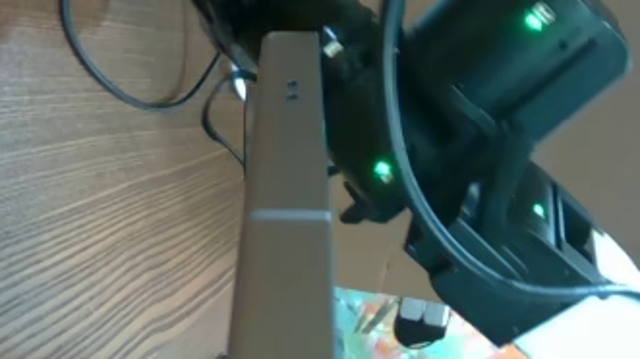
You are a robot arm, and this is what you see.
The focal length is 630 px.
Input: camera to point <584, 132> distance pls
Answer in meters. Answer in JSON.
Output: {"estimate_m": 0.855}
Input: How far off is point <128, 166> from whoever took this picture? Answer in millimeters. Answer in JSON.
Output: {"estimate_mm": 386}
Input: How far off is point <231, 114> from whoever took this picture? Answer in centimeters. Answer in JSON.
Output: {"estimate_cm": 54.1}
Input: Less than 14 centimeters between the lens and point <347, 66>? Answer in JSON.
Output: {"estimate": false}
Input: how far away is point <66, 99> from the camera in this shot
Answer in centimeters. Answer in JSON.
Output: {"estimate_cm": 31.6}
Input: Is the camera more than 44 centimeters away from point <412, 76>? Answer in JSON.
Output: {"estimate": false}
